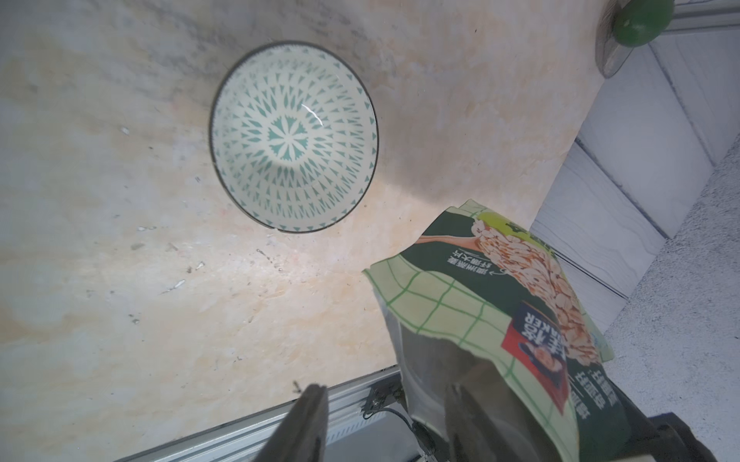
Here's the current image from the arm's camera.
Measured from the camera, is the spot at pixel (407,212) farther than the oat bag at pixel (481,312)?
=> yes
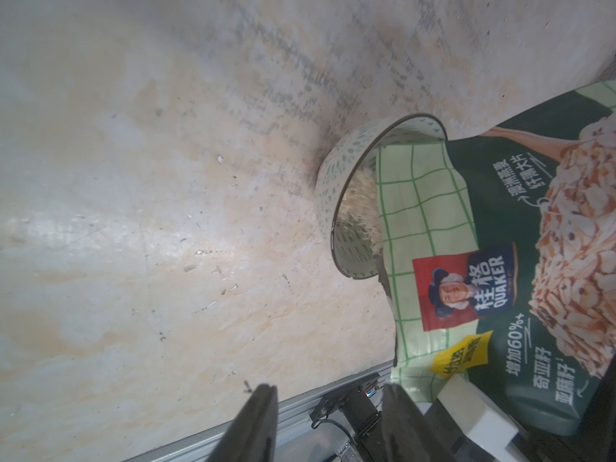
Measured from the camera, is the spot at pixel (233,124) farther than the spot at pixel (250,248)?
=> no
